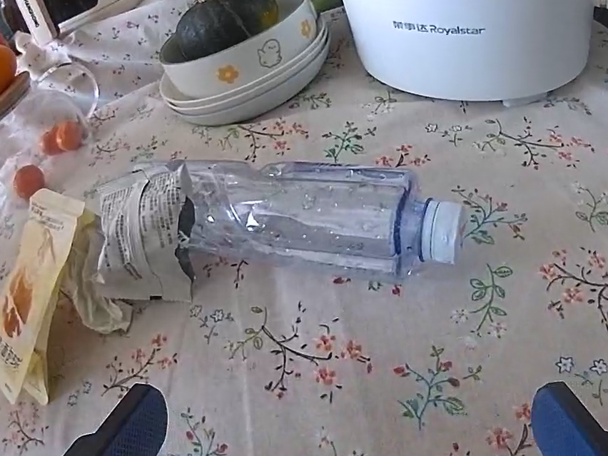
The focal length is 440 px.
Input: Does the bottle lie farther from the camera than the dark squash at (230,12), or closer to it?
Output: closer
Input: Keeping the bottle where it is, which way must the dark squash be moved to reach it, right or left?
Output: right
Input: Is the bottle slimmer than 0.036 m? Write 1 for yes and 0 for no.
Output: 0
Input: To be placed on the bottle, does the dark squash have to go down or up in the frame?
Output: down
